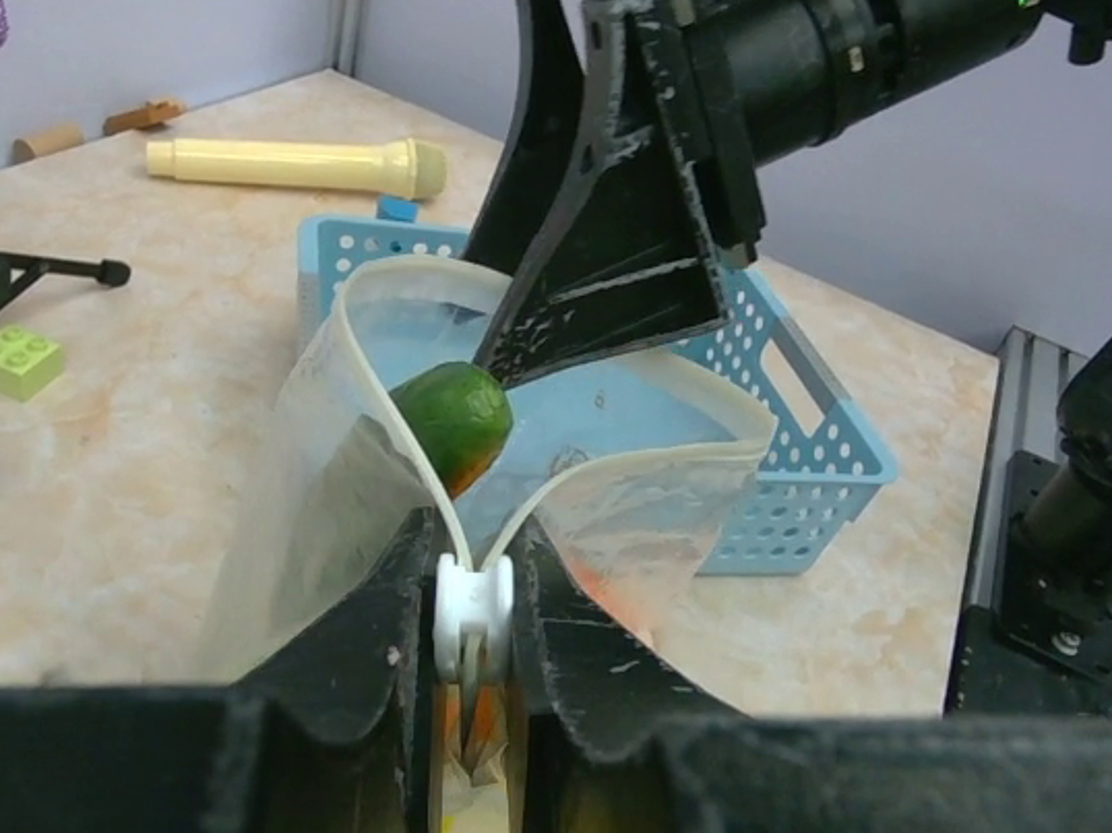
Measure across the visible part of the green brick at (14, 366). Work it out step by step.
True size ≈ 3.8 cm
Edge pixels: (4, 395), (28, 331)
Size in the image = √((28 − 4)² + (395 − 331)²) = 68 px
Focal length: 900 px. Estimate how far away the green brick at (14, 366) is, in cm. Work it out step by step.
Distance from the camera = focal length × true size / size in the image = 900 × 3.8 / 68 = 50.3 cm
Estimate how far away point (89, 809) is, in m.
0.031
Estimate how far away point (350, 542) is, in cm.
15.2
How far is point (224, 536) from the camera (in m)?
0.438
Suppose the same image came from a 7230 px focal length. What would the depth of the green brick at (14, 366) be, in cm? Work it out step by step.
Distance from the camera = focal length × true size / size in the image = 7230 × 3.8 / 68 = 404.0 cm
